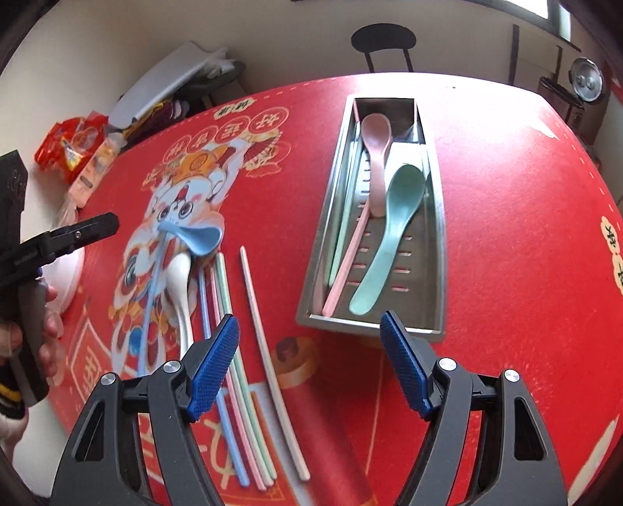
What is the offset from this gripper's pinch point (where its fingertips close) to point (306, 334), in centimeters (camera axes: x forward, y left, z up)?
(6.3, 0.2, -2.6)

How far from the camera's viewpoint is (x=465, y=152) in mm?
226

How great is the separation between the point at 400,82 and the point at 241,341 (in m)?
0.470

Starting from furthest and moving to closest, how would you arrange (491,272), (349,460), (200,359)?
(491,272) → (349,460) → (200,359)

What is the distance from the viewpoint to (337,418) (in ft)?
0.508

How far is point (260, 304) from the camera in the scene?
0.705 feet

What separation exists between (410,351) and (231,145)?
0.384 m

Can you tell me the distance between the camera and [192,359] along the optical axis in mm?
78

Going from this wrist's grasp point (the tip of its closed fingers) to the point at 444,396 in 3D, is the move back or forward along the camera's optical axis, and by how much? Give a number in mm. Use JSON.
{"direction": "back", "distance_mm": 72}

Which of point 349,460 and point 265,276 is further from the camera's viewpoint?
point 265,276

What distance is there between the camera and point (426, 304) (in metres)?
0.173

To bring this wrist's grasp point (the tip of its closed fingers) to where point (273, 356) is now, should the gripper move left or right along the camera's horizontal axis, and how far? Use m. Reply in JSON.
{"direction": "left", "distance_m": 0.029}

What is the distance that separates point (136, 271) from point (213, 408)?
232 mm

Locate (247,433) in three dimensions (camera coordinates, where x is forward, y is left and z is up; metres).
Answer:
(0.161, 0.051, -0.149)

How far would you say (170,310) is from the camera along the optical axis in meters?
0.241

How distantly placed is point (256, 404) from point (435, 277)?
0.574ft

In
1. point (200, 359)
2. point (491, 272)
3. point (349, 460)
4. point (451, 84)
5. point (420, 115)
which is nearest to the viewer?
point (200, 359)

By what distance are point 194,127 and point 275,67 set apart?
2.594 ft

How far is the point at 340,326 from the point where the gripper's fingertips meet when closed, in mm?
28

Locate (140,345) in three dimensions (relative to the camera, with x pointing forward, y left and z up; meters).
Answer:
(0.233, 0.207, -0.107)

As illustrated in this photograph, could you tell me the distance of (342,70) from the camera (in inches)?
34.91

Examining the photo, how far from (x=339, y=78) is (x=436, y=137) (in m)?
0.262

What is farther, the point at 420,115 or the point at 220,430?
the point at 420,115

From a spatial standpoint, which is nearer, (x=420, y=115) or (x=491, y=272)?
(x=491, y=272)

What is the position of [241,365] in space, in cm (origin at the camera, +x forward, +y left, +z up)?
(19.2, 5.7, -9.3)

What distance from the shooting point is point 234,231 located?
262mm

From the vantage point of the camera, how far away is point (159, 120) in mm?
641
